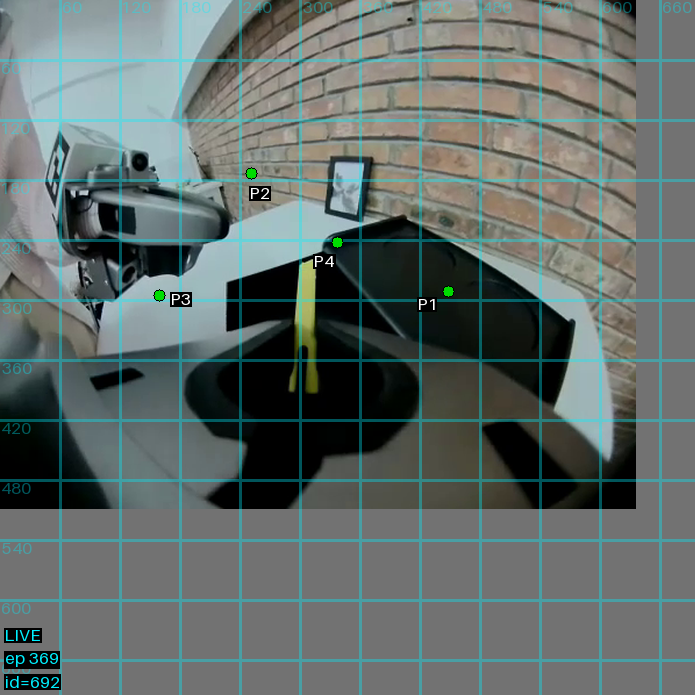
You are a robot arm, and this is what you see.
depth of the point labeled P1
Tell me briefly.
That's 13.9 cm.
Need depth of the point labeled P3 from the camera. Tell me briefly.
I'd say 24.9 cm.
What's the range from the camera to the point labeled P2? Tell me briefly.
The camera is 73.2 cm from the point labeled P2.
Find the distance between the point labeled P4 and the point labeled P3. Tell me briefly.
Roughly 32.6 cm.
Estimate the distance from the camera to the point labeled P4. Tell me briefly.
Depth: 20.6 cm.
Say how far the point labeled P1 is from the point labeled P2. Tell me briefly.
Looks like 83.8 cm.
